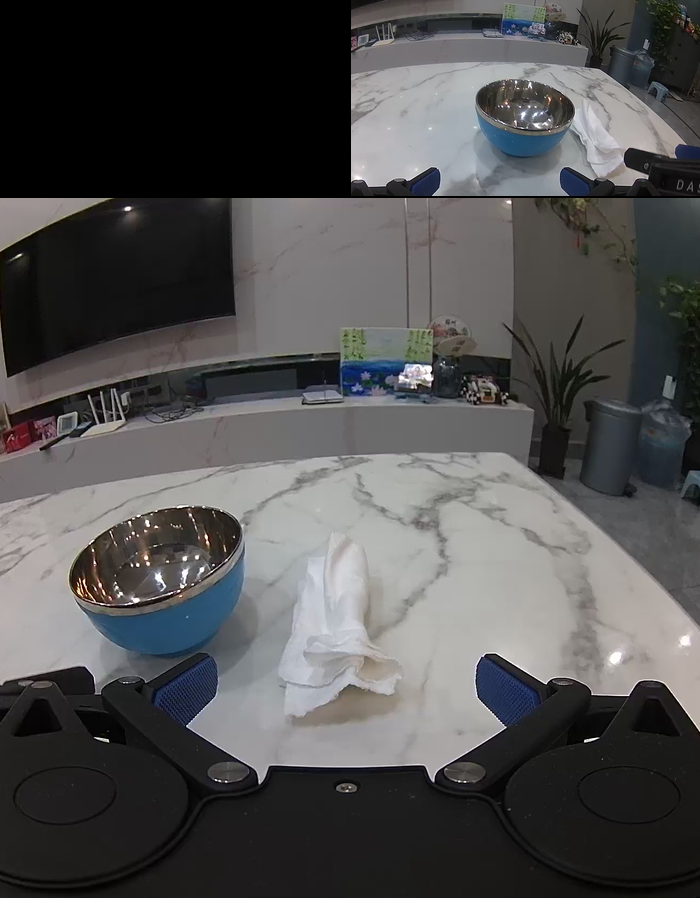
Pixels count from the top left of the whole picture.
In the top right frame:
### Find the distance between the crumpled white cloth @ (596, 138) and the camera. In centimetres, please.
From where the picture was taken, the crumpled white cloth @ (596, 138) is about 27.8 centimetres away.

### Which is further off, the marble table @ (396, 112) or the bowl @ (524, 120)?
Comparing the bowl @ (524, 120) and the marble table @ (396, 112), the more distant object is the marble table.

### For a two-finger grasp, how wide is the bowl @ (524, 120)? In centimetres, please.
The bowl @ (524, 120) is roughly 11.6 centimetres across.

